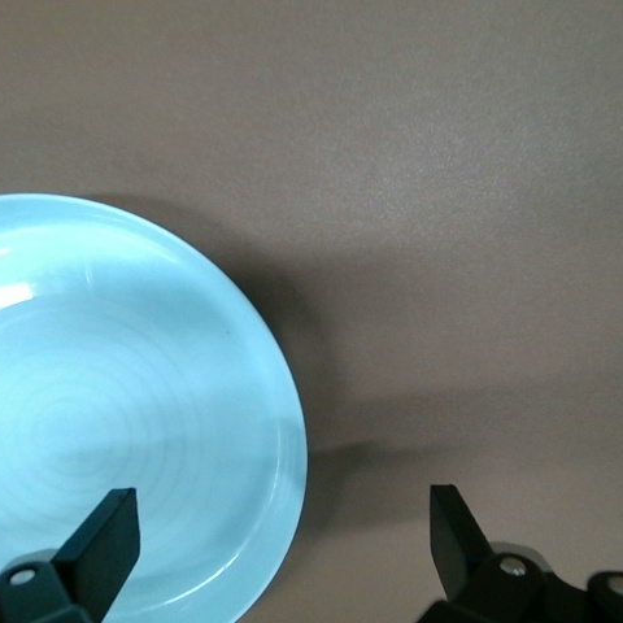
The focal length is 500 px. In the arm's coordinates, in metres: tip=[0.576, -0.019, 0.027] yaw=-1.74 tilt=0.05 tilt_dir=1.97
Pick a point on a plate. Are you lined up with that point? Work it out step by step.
Plate: pixel (81, 417)
Where the gripper would land: (291, 458)
Error right in the image ≈ -0.084 m
Error up in the image ≈ 0.014 m
Image right, in the arm's axes = (cos(yaw), sin(yaw)) = (cos(-1.74), sin(-1.74)) = (-0.168, -0.986)
Image up, in the arm's axes = (-sin(yaw), cos(yaw)) = (0.986, -0.168)
Move = error right × image right + error up × image up = -0.084 × (-0.168, -0.986) + 0.014 × (0.986, -0.168) = (0.028, 0.080) m
Goal = tip + move = (0.576, -0.019) + (0.028, 0.080) = (0.604, 0.061) m
Distance to move = √(0.028² + 0.080²) = 0.085 m
Lined up (within 0.02 m)? 0.085 ≥ 0.02, so no
